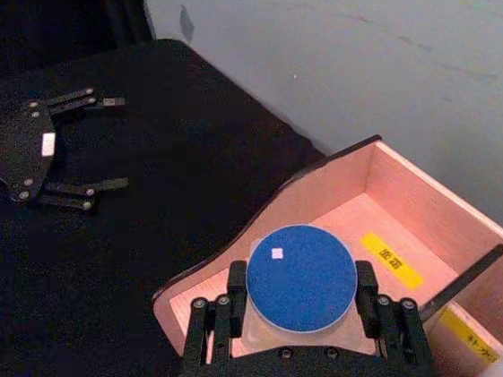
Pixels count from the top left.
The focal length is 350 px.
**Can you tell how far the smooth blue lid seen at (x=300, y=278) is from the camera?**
The smooth blue lid seen at (x=300, y=278) sits about 14.5 cm away.

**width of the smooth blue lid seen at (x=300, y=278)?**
That'd be about 4.6 cm.

